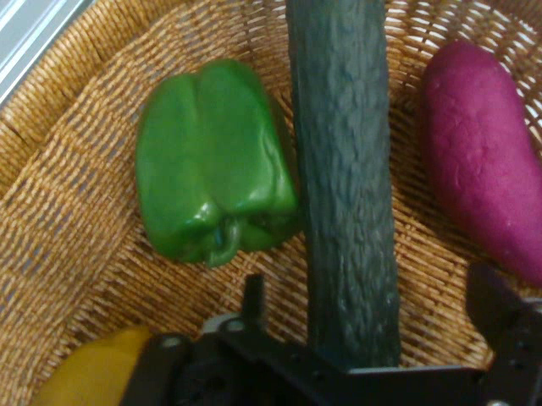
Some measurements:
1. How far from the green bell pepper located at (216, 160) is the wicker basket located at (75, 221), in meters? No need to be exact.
Just about 0.09 m.
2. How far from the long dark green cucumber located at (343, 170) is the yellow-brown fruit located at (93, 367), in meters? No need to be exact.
Just about 0.12 m.
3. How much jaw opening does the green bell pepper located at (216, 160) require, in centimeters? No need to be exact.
I'd estimate 6 cm.
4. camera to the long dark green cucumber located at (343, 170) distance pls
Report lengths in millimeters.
About 179 mm.
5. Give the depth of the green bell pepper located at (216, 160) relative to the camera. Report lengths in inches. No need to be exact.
8 in, roughly.
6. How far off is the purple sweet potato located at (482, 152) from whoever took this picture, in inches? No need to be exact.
Estimated at 8 in.
